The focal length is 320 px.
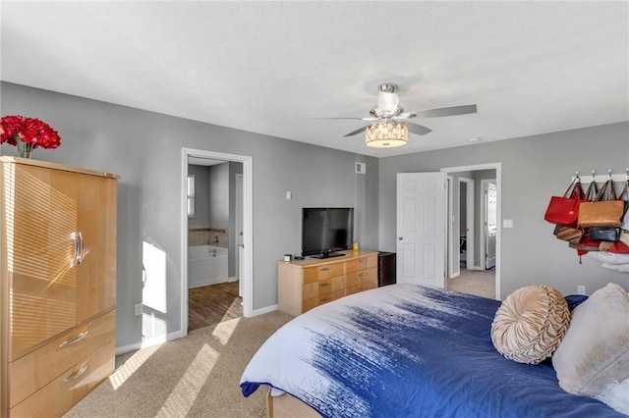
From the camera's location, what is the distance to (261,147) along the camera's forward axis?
166 inches

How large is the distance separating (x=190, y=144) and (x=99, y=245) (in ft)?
4.83

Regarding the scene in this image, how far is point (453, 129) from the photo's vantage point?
3943 mm

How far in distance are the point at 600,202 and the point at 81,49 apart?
16.6 ft

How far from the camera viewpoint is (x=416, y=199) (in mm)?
5324

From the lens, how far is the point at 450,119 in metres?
3.53

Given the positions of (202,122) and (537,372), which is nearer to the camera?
(537,372)

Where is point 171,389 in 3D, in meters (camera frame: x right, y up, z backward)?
(-1.10, -1.39, -2.44)

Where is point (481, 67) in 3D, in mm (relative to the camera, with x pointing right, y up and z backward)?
(1170, 998, -2232)

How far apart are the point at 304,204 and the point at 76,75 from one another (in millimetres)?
3022

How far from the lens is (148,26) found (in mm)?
1762

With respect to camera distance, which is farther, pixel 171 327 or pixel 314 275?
pixel 314 275

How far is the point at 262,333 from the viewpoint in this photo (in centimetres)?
354

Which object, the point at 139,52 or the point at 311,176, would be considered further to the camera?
the point at 311,176

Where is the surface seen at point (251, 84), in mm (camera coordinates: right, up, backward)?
(-511, 1002, -2561)

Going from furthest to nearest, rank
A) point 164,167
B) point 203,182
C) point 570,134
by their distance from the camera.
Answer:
point 203,182
point 570,134
point 164,167

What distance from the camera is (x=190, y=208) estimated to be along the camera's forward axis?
6445 millimetres

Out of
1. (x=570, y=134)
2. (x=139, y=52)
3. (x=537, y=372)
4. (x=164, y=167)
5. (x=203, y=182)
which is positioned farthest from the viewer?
(x=203, y=182)

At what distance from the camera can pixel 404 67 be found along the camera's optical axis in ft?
7.30

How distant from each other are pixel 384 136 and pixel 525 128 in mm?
2593

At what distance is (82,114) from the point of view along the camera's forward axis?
2840 millimetres

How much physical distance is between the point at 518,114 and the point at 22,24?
4068 millimetres

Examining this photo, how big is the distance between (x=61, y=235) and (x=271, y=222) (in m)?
2.44
